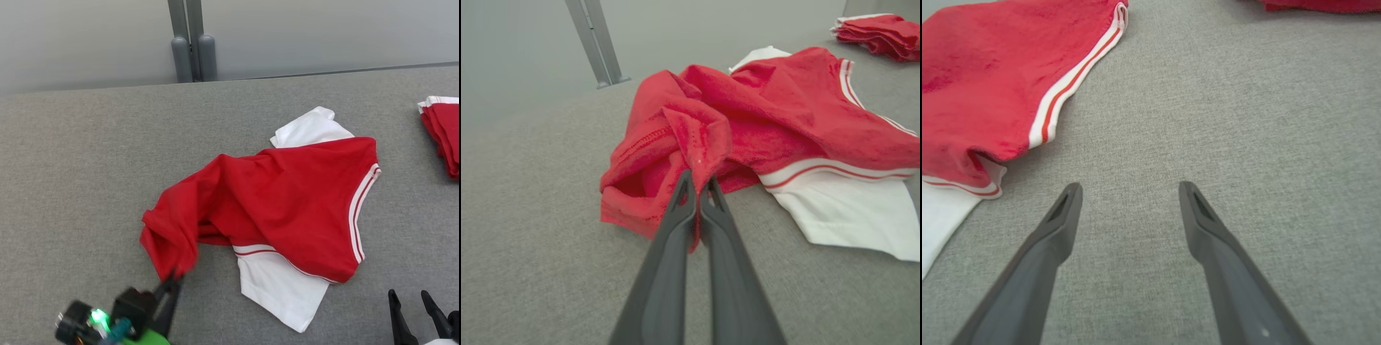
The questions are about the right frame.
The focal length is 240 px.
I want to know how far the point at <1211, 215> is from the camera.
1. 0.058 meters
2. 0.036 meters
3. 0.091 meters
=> 3
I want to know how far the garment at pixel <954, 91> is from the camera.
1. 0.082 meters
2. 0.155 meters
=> 2
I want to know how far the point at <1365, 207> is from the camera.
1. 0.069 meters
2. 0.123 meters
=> 2
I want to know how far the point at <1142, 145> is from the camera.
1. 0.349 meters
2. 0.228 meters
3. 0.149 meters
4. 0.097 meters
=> 3
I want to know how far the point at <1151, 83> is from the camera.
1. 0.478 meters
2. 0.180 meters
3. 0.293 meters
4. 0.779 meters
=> 2
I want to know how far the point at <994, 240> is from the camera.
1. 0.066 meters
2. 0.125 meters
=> 2
